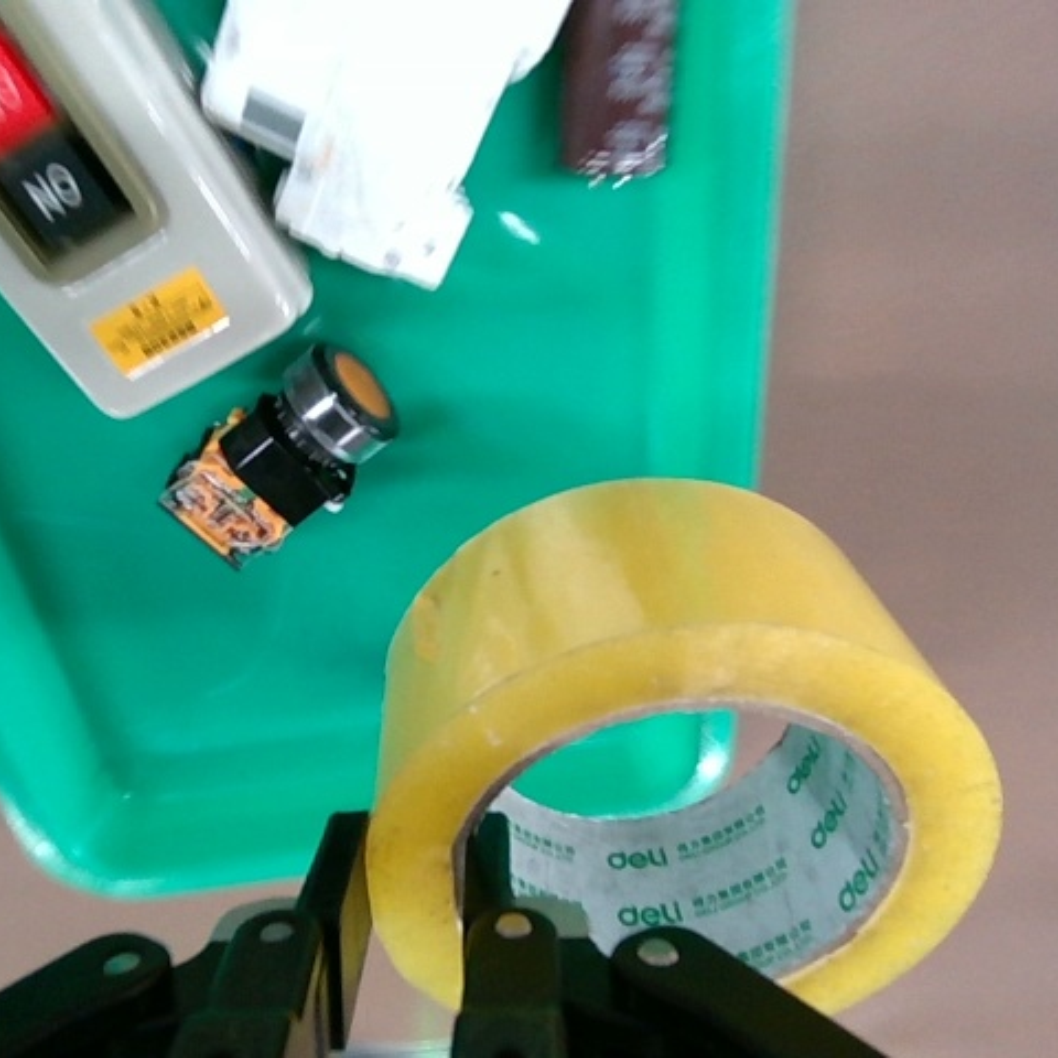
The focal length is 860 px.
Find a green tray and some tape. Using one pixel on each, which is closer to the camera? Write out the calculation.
Green tray: pixel (164, 710), depth ~ 31.9 cm
Tape: pixel (624, 600), depth ~ 13.2 cm
Depths: 13.2 < 31.9
Answer: tape
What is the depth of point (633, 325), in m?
0.257
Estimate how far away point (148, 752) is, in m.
0.329
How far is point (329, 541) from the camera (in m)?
0.287
